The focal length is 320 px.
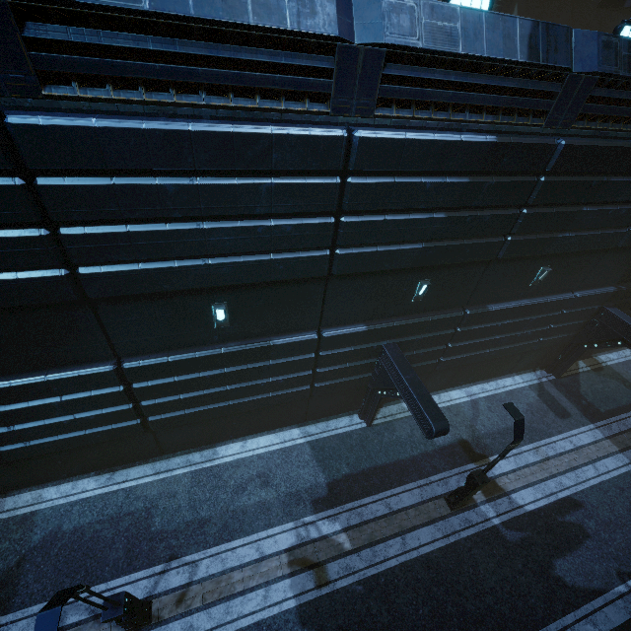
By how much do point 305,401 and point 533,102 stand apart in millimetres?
12015

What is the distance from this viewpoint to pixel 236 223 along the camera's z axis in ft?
23.4

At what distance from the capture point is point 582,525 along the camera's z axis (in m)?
12.4

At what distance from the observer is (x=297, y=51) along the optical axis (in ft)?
19.5

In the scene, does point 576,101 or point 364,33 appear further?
point 576,101

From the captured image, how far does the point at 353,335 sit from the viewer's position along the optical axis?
1103cm

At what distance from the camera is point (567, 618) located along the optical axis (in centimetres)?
1028

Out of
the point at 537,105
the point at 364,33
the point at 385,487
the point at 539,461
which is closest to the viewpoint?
the point at 364,33

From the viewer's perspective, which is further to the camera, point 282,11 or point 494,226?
point 494,226

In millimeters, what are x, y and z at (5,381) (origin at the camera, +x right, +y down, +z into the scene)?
(-7970, 1685, 8109)

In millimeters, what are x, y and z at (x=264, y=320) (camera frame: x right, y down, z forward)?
(-1544, 165, 9594)

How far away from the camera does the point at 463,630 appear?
9.82m

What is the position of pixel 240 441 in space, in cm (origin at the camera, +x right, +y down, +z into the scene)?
(-325, 542, 1360)

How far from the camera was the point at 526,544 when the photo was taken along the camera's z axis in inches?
462

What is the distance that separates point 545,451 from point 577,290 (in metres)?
7.54

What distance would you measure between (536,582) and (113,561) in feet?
46.8

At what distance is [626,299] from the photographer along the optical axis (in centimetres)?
1593

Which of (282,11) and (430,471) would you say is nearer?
(282,11)

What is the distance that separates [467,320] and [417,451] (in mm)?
6197

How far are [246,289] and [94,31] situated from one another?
5480 millimetres

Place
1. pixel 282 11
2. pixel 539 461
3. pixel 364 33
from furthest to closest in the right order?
pixel 539 461
pixel 364 33
pixel 282 11

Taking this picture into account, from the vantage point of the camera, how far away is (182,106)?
5.84 meters

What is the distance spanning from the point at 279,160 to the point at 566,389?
19878 mm
